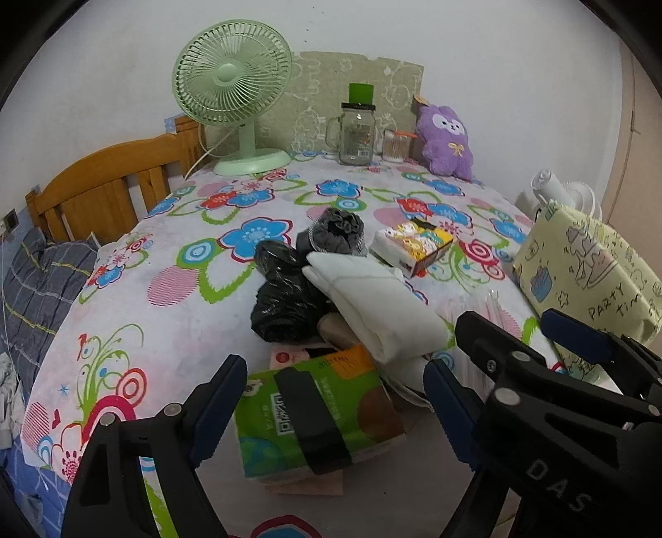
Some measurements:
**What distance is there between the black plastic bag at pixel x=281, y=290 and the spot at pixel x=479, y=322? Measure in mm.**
118 millimetres.

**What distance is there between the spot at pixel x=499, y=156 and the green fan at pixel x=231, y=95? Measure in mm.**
768 millimetres.

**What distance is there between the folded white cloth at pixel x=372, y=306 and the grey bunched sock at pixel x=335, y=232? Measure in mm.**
72 millimetres.

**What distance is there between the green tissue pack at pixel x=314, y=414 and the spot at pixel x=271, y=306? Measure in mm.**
79 millimetres.

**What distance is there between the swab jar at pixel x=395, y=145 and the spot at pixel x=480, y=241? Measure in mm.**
370 millimetres.

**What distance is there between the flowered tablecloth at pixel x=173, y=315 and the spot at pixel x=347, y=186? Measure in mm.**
321 millimetres.

